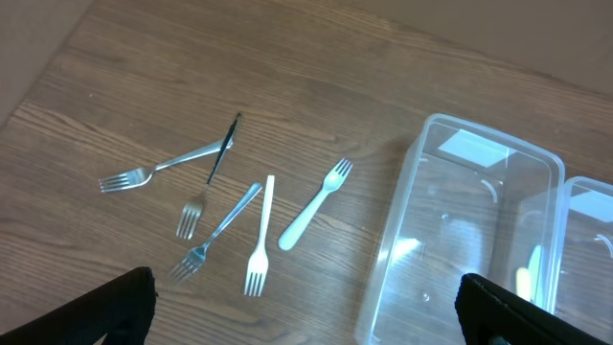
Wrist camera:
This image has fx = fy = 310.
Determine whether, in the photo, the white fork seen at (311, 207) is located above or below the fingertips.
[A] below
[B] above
[B] above

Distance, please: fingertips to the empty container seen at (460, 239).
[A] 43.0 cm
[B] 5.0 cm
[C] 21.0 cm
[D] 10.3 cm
[A] 43.0 cm

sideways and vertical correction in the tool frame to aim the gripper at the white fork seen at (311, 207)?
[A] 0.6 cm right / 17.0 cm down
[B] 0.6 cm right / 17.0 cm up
[A] 0.6 cm right / 17.0 cm down

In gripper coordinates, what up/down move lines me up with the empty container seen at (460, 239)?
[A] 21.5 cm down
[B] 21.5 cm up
[A] 21.5 cm down

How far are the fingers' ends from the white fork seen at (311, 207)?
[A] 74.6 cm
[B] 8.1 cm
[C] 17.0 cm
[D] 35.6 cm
[D] 35.6 cm

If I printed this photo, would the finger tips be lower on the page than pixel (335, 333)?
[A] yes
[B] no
[B] no

